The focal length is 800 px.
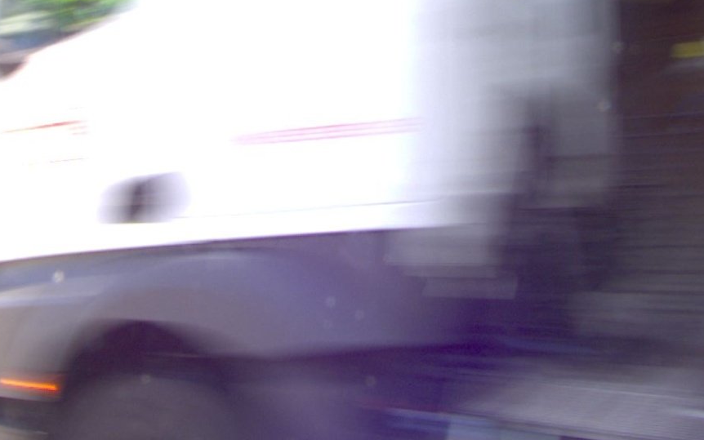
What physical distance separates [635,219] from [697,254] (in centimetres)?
15

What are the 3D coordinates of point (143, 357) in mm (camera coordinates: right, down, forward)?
(-657, 415, 2483)

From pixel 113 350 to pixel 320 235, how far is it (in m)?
0.84

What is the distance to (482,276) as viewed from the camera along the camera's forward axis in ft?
6.28

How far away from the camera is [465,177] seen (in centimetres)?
204

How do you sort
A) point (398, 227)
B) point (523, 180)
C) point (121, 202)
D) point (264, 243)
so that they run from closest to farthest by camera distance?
point (523, 180), point (398, 227), point (264, 243), point (121, 202)

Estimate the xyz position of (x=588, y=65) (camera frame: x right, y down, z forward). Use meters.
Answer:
(0.55, -0.35, 1.91)

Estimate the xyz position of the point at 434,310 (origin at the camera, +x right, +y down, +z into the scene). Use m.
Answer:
(0.19, 0.21, 1.92)

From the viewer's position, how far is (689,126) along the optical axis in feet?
5.96

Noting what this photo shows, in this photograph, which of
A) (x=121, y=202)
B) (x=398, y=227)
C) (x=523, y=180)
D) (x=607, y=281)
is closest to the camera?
(x=607, y=281)

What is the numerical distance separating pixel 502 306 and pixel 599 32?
65cm

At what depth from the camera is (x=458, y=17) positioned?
205cm

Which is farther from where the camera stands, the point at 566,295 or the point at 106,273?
the point at 106,273

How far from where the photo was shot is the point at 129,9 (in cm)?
248

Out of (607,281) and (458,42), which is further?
(458,42)

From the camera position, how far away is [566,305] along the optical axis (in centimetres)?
187

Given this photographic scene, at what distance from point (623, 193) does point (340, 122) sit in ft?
2.47

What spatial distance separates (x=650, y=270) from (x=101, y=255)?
1748 millimetres

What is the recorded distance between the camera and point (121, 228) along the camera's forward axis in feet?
8.79

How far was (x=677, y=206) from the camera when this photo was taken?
1.81 metres

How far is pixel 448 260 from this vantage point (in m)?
2.04

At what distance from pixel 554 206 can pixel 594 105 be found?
0.80 ft
